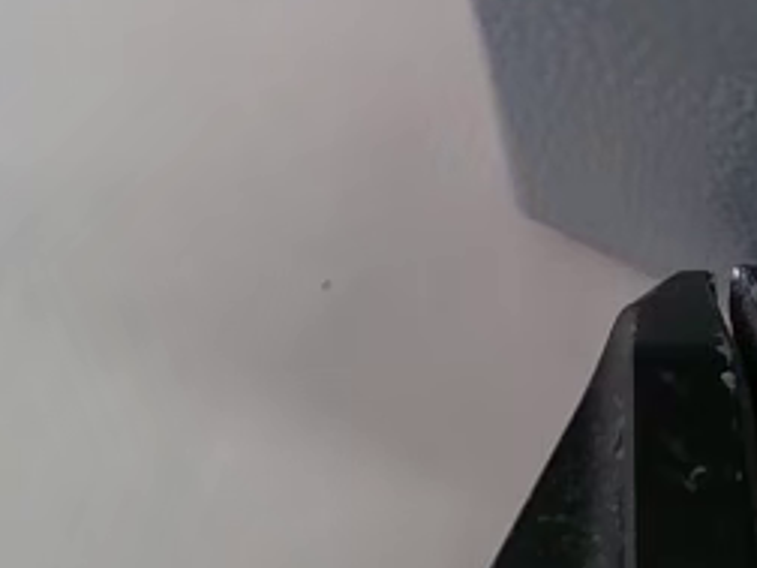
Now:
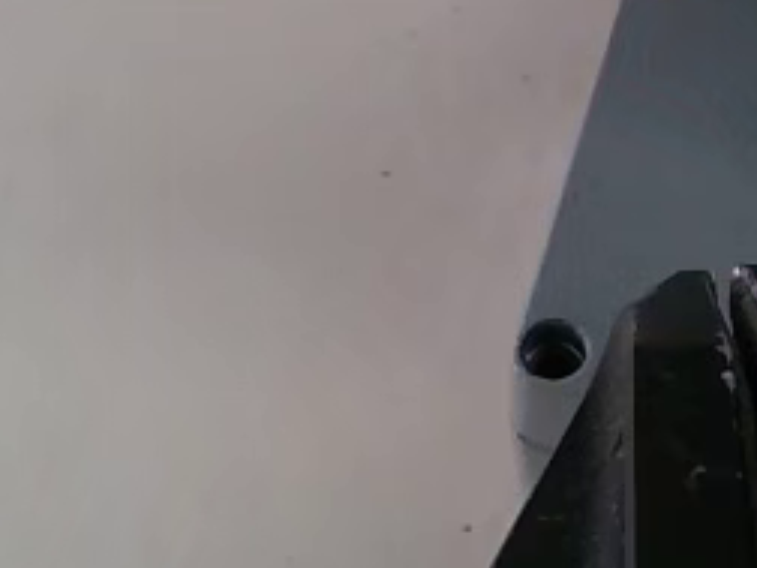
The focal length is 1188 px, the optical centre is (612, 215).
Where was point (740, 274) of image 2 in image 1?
on the gripper
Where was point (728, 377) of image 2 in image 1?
on the gripper
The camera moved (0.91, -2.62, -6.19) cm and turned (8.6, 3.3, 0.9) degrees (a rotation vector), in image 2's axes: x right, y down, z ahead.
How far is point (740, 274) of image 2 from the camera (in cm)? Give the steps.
In image 1: it moves with the camera, so can't triangulate
Estimated depth ≈ 8.6 cm
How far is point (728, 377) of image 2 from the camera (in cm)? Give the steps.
In image 1: it moves with the camera, so can't triangulate
Estimated depth ≈ 7.3 cm
